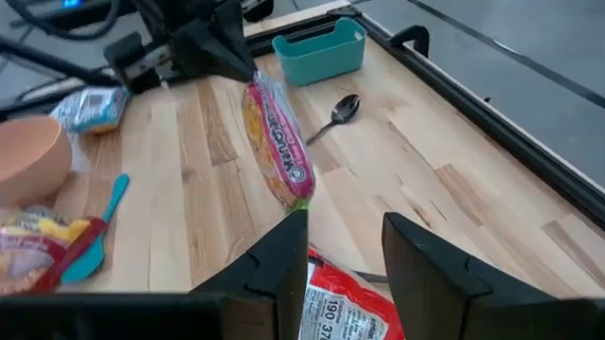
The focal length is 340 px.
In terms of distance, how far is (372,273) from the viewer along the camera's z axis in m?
0.34

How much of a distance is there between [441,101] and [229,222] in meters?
0.35

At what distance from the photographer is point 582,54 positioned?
6.557 feet

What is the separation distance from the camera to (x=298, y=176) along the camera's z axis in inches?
11.22

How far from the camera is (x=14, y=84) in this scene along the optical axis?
8.601ft

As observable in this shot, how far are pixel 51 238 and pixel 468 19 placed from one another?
114.74 inches

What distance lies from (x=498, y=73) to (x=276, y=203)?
2.08 meters

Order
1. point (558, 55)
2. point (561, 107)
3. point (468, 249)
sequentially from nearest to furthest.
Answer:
point (468, 249) < point (561, 107) < point (558, 55)

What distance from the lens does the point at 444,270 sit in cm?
6.5

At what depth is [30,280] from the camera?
1.199 ft

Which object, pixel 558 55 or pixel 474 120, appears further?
pixel 558 55

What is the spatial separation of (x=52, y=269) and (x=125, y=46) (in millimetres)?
260

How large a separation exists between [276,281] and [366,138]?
433 millimetres

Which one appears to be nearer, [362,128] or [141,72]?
[141,72]

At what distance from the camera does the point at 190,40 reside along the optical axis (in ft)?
1.02

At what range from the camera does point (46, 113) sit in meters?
0.66

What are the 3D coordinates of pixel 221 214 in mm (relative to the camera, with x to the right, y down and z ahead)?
(-98, 54, 425)

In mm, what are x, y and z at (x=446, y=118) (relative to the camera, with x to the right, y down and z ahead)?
(206, -74, 482)

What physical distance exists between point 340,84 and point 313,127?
12.2cm

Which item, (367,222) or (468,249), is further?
(367,222)

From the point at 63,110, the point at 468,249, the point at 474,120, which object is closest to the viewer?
the point at 468,249

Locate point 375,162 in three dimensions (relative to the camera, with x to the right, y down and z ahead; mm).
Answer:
(95, -10, 444)

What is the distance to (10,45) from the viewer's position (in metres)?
0.57
